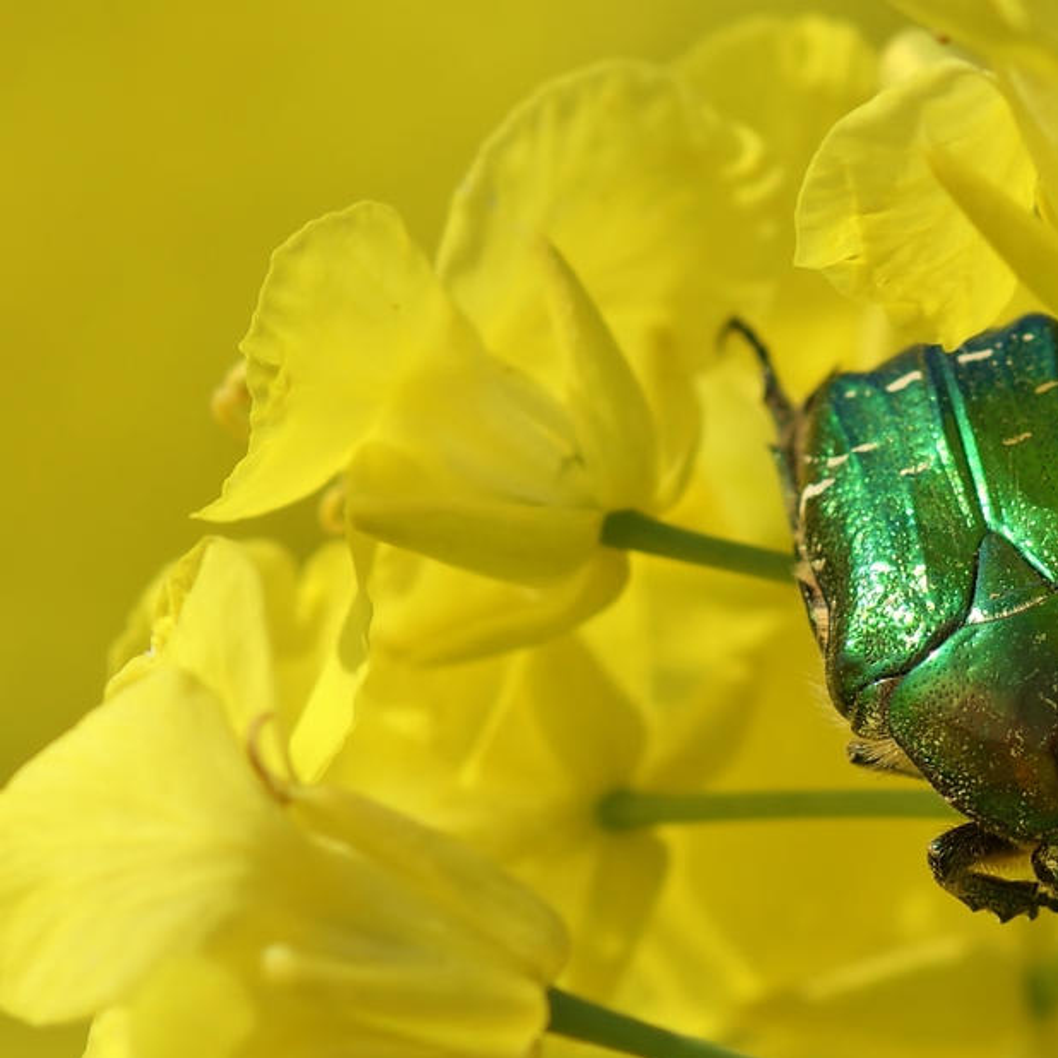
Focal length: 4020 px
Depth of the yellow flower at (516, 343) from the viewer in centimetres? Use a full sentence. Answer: The yellow flower at (516, 343) has a depth from the camera of 12 centimeters.
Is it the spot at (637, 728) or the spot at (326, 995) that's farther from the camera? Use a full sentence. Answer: Of the spot at (637, 728) and the spot at (326, 995), the more distant from the viewpoint is the spot at (637, 728).
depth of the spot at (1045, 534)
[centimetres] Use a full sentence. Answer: Looking through the camera, the spot at (1045, 534) is about 11 centimeters away.
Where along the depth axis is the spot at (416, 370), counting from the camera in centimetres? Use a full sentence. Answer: In this image, the depth of the spot at (416, 370) is roughly 12 centimeters.
